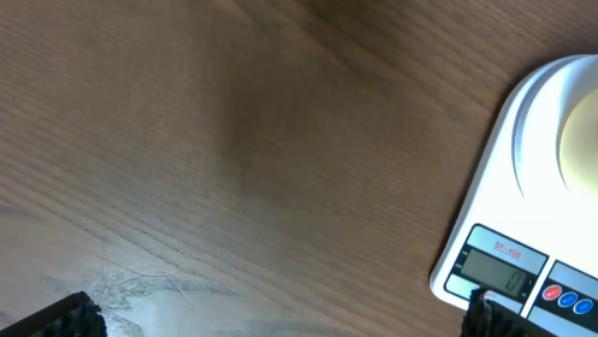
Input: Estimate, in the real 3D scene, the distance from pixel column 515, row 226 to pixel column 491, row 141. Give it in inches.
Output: Around 2.6 in, point to point.
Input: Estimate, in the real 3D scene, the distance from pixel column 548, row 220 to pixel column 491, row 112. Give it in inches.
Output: Around 3.6 in, point to point.
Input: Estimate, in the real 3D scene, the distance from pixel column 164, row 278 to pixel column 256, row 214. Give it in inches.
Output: Around 3.0 in, point to point.
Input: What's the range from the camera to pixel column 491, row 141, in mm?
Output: About 297 mm from the camera.
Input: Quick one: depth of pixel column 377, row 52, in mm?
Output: Its depth is about 300 mm.
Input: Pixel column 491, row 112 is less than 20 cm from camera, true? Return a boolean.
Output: False
